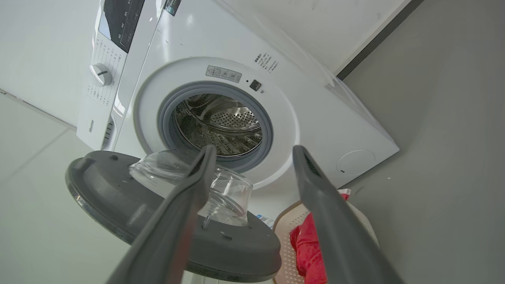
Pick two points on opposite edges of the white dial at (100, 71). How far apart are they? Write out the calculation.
Physical size ≈ 5.4 cm
Endpoints: (99, 63), (103, 86)
Size in the image = √((103 − 99)² + (86 − 63)²) = 23 px
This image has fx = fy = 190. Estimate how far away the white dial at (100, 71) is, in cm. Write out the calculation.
Distance from the camera = focal length × physical size ÷ size in the image = 190 × 5.4 ÷ 23 = 44.6 cm
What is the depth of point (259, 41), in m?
0.40
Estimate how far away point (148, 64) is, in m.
0.44
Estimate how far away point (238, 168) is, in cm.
66.7
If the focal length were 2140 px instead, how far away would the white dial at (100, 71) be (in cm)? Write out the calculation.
Distance from the camera = focal length × physical size ÷ size in the image = 2140 × 5.4 ÷ 23 = 502.4 cm
